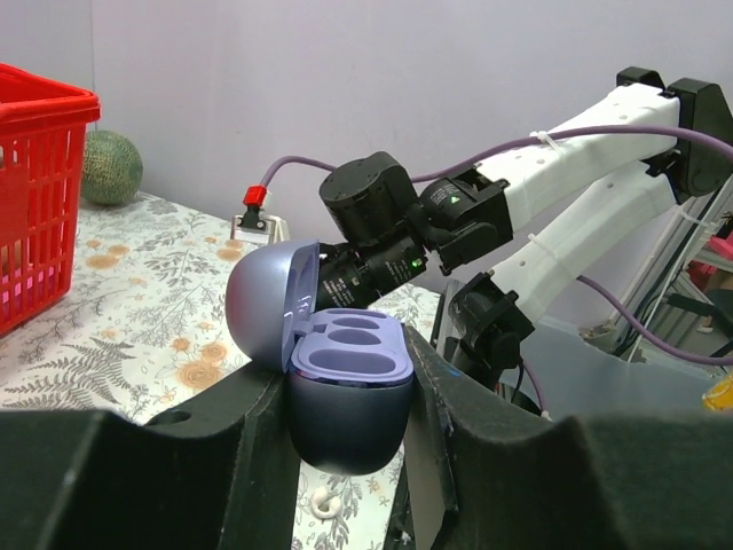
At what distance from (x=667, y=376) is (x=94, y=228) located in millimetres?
950

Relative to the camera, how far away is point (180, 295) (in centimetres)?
60.6

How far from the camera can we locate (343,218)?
36.8 centimetres

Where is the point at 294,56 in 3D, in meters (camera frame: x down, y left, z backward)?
(-0.362, 0.102, -0.727)

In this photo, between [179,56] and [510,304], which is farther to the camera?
[179,56]

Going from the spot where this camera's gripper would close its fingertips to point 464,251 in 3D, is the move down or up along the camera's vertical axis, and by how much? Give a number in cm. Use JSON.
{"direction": "up", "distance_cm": 4.2}

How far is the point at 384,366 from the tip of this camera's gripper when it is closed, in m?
0.05

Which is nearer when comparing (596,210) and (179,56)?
(596,210)

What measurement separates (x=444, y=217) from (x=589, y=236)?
0.18 metres

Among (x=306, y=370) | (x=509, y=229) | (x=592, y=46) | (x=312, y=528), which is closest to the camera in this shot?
(x=306, y=370)

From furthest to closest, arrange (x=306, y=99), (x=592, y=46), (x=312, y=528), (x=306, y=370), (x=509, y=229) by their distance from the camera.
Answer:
(x=306, y=99) → (x=592, y=46) → (x=509, y=229) → (x=312, y=528) → (x=306, y=370)

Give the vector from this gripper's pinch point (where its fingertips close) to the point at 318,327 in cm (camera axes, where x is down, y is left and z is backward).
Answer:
(-0.5, 0.9, 2.7)

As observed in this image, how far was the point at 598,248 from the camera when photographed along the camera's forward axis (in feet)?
1.55

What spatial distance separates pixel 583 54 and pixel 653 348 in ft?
1.65

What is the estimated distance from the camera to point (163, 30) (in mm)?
759

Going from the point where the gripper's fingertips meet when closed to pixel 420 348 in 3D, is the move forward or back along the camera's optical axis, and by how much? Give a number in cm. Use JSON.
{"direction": "back", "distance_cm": 3.0}

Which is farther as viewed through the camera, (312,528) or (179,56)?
(179,56)

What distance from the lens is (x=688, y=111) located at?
0.39 meters

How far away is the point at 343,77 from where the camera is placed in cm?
72.1

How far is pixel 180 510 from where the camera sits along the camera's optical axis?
5.1 cm

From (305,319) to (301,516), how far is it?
0.32 metres

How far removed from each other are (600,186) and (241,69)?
594 millimetres

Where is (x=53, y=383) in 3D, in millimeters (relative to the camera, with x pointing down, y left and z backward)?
(102, 297, -434)

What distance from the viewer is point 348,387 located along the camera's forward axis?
0.289 feet

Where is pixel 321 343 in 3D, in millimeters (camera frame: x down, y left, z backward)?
(15, 9, -107)

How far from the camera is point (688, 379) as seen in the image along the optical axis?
2.398 feet

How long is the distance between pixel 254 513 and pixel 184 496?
2.5 cm
